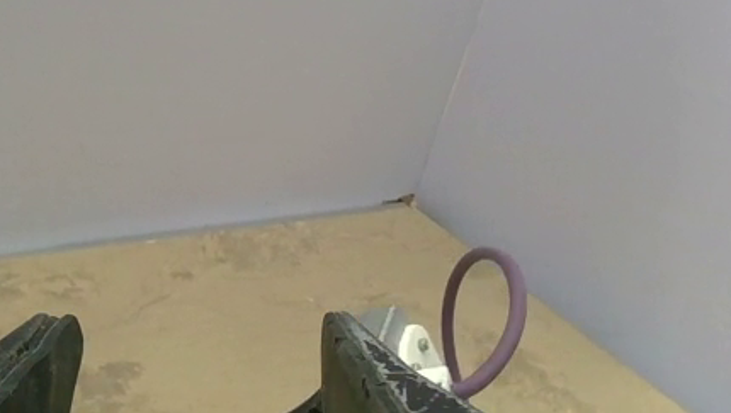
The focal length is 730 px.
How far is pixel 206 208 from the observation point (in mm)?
859

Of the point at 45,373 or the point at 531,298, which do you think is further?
the point at 531,298

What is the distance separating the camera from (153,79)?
0.724 m

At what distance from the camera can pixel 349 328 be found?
5.27 inches

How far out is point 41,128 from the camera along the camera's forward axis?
0.668 metres

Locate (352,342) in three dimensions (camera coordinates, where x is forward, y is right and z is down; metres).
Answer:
(0.126, -0.003, 0.023)

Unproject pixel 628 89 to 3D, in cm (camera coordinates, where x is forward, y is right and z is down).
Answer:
(85.8, 27.9, -12.8)

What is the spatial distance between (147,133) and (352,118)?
0.944 feet

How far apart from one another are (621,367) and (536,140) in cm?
28.4

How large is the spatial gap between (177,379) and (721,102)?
59.3cm

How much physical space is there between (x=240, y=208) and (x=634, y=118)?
1.490 ft

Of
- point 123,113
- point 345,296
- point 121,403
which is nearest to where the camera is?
point 121,403

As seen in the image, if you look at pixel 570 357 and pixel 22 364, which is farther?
pixel 570 357

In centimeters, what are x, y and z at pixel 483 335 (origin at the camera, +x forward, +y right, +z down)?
(81.4, 12.0, 13.8)

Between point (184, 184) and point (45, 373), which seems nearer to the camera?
point (45, 373)

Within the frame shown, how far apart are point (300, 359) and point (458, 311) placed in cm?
22.9

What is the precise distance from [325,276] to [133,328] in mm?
246

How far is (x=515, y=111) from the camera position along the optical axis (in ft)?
3.167

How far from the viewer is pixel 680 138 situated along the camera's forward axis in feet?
2.701

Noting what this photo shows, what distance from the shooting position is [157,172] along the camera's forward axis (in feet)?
2.572

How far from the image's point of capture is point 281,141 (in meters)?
0.884

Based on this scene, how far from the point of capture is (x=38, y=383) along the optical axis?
108 mm

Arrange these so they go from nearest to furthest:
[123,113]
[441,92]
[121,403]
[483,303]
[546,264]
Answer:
1. [121,403]
2. [123,113]
3. [483,303]
4. [546,264]
5. [441,92]
